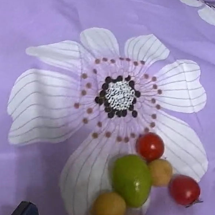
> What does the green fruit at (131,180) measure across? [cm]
about 3.3 centimetres
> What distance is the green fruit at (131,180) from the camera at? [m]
about 0.182 metres
